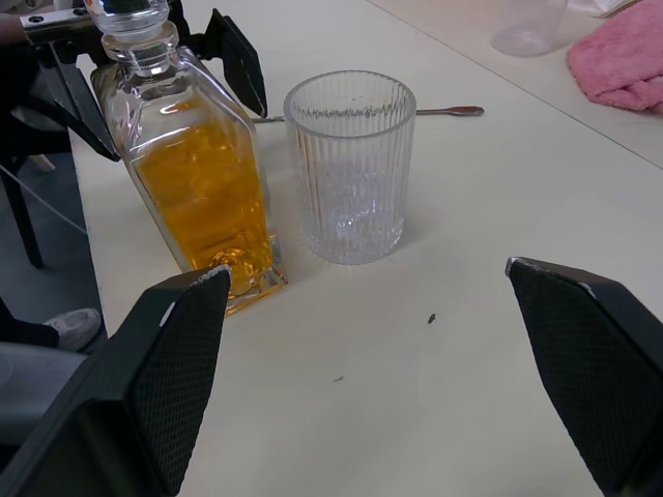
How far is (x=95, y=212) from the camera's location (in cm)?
28.8

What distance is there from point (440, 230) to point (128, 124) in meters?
0.189

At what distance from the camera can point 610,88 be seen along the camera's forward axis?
0.356 meters

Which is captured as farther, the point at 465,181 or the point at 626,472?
the point at 465,181

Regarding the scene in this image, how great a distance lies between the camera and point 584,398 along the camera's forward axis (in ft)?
0.247

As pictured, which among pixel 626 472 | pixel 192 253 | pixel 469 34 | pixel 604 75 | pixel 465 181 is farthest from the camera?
pixel 469 34

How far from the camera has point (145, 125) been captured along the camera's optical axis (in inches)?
6.26

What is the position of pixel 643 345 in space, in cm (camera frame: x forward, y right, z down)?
(6.2, 4.8, 1.6)

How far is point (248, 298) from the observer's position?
23.2cm

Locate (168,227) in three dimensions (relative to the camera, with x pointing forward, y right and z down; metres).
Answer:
(0.183, -0.074, -0.007)

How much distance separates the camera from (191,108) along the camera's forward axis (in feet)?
0.532

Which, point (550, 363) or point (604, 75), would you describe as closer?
point (550, 363)

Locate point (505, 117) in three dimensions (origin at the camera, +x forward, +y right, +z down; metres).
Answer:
(0.353, 0.149, -0.109)

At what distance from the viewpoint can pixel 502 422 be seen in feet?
0.607

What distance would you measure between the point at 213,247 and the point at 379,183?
0.089 m

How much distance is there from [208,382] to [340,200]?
0.468ft

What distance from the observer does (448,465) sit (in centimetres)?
17.5

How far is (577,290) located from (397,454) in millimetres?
135

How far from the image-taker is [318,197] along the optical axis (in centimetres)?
22.1

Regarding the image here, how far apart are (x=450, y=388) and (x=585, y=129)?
0.264m

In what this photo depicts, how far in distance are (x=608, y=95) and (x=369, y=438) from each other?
357 millimetres

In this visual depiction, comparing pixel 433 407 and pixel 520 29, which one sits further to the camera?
pixel 520 29

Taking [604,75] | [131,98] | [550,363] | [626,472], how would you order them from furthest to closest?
[604,75] → [131,98] → [550,363] → [626,472]
